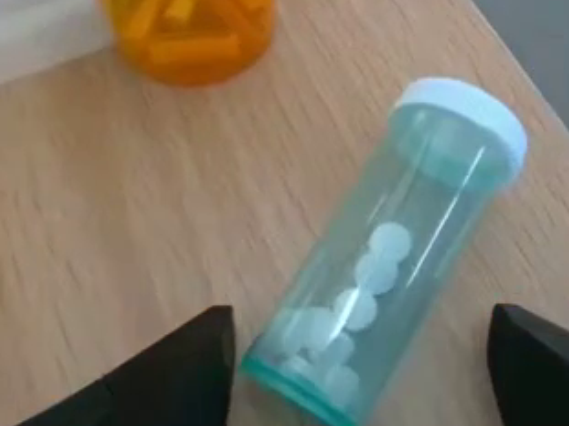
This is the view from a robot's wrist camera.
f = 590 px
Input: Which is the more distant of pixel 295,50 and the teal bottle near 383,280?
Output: pixel 295,50
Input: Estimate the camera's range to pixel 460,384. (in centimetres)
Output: around 11.0 centimetres
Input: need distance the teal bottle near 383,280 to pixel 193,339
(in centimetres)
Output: around 3.7 centimetres
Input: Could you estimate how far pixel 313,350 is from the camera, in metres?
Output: around 0.100 metres
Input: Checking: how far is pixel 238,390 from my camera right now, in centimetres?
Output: around 10.9 centimetres
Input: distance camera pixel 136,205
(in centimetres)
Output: around 12.3 centimetres
